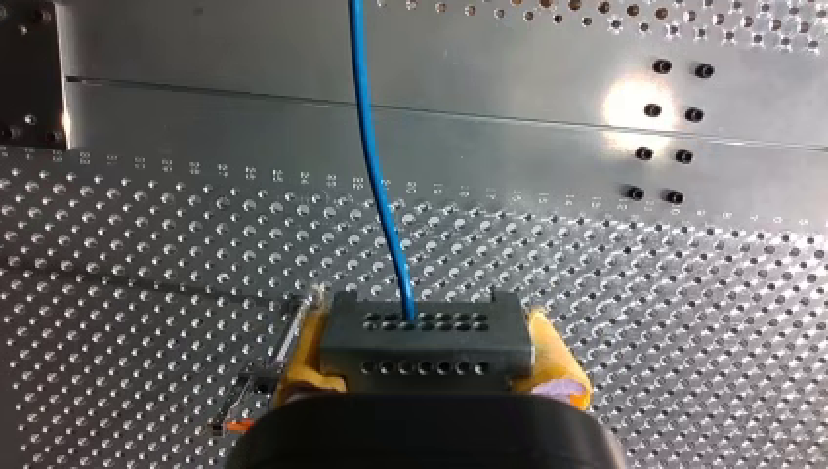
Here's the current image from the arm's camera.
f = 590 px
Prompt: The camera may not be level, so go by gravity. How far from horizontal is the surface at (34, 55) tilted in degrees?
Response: Around 0 deg.

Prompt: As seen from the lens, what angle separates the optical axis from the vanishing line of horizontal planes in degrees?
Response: Around 73 deg.

